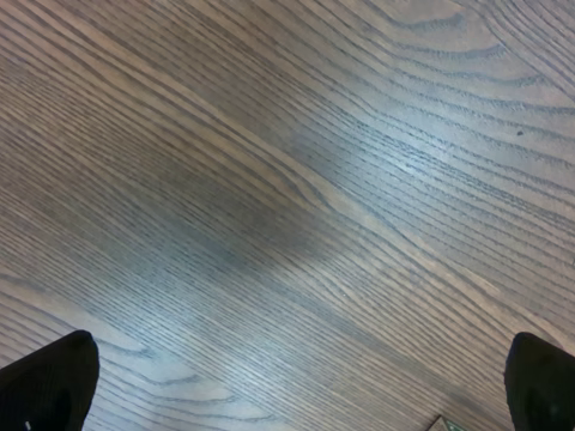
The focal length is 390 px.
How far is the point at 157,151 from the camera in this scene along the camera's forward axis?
237mm

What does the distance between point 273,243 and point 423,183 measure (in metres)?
0.10

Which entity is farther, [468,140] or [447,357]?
[447,357]

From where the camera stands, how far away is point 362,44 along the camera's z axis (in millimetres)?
223

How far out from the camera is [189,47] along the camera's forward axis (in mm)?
224

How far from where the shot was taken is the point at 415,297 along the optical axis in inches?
10.10

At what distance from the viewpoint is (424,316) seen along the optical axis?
0.851 ft

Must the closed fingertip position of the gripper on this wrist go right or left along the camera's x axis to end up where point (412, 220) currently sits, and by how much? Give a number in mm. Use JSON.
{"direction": "right", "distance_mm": 78}

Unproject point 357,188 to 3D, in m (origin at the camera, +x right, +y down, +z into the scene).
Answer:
(0.044, -0.017, 0.241)

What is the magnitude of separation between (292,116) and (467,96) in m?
0.10

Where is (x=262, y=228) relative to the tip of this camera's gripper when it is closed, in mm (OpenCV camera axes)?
(-17, -26, 152)

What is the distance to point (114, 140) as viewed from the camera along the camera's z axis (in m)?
0.24

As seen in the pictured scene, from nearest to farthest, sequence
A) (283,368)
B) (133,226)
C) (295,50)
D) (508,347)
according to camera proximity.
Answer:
(508,347)
(295,50)
(133,226)
(283,368)

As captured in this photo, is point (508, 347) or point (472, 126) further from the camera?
point (472, 126)

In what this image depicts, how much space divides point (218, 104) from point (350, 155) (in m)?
0.08

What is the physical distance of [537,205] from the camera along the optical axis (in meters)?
0.24

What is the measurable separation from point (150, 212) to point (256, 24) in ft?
0.42

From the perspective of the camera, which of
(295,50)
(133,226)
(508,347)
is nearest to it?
(508,347)

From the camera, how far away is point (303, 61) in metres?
0.23

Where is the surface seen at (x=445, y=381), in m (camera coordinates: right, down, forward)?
(0.111, 0.117, 0.270)

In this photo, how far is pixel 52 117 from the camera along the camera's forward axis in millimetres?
233

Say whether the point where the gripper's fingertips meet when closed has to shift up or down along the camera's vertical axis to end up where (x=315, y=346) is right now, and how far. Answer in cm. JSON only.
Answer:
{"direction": "down", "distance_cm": 5.6}

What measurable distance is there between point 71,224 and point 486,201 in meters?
0.26

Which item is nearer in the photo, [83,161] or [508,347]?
[508,347]

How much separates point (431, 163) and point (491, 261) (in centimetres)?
7.8

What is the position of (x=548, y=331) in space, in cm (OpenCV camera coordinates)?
(18.0, 8.0, 26.1)

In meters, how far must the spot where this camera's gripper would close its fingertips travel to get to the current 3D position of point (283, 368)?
0.19
